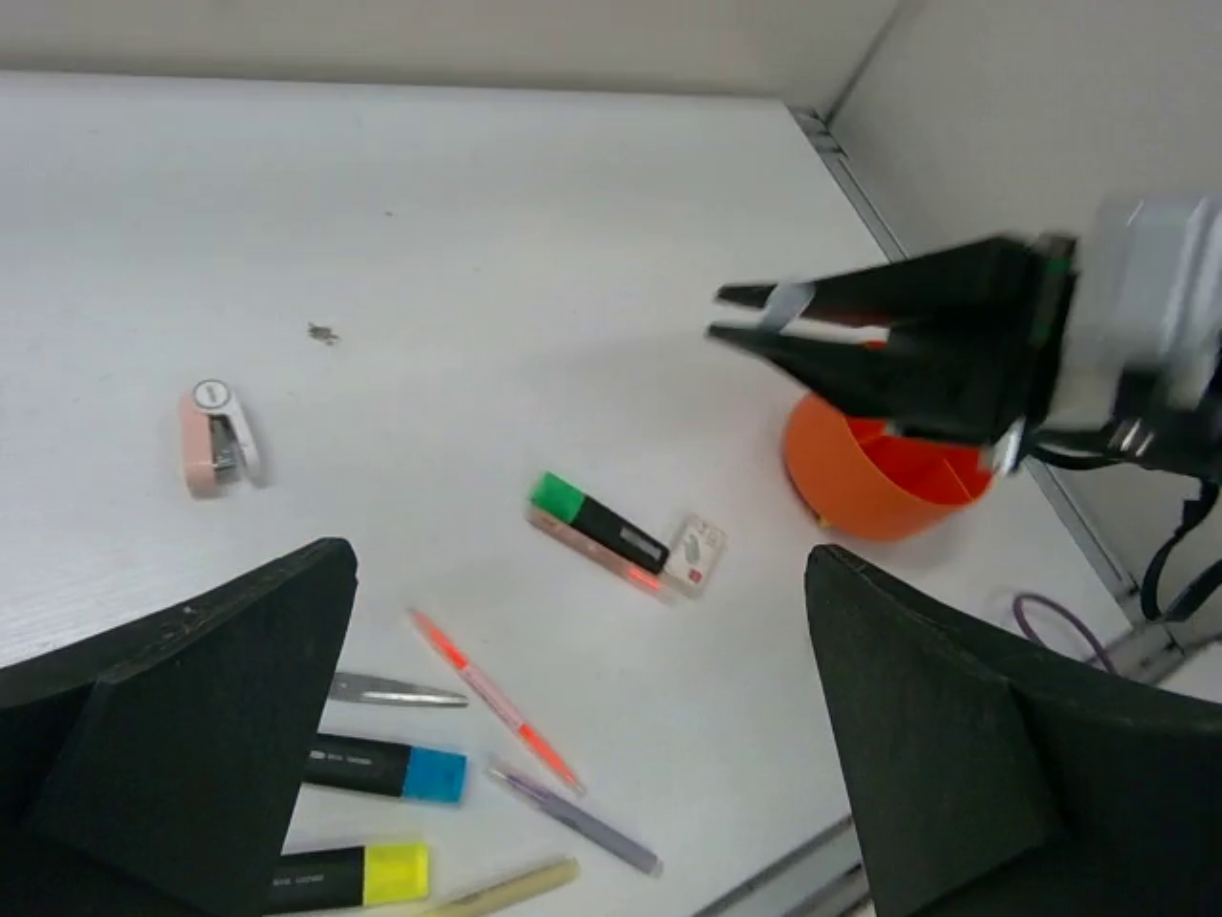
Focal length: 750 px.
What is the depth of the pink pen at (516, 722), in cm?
45.0
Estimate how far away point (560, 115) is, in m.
0.715
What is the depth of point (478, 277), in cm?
59.0
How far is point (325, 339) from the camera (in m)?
0.518
